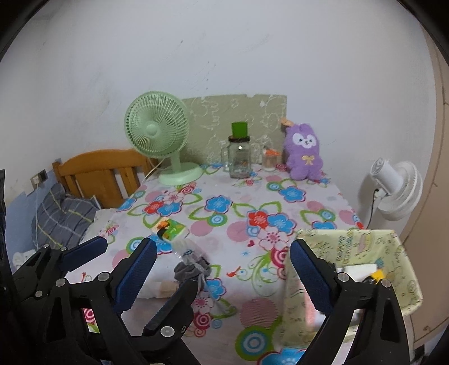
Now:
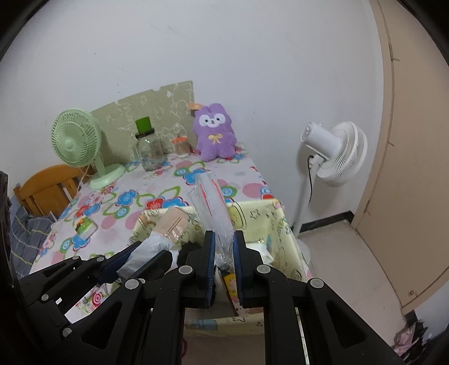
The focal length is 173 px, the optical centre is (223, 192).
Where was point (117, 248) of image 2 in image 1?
[222, 261]
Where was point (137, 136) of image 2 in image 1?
[230, 140]
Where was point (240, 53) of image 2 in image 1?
[331, 79]
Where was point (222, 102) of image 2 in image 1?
[311, 123]
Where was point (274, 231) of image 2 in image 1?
[389, 254]
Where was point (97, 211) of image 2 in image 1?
[179, 212]
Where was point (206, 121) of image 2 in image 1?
[300, 140]
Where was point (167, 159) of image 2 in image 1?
[252, 169]
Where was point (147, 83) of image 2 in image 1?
[241, 86]
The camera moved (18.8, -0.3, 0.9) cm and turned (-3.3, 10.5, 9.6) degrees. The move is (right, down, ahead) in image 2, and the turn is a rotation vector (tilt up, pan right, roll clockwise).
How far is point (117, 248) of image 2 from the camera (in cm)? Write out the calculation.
Same point in image 1: (222, 261)
Lens distortion: too large to triangulate
Depth by eye ≈ 30.3 cm
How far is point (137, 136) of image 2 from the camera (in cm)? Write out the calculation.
Same point in image 1: (230, 140)
Lens distortion: too large to triangulate
Depth by eye ≈ 50.9 cm
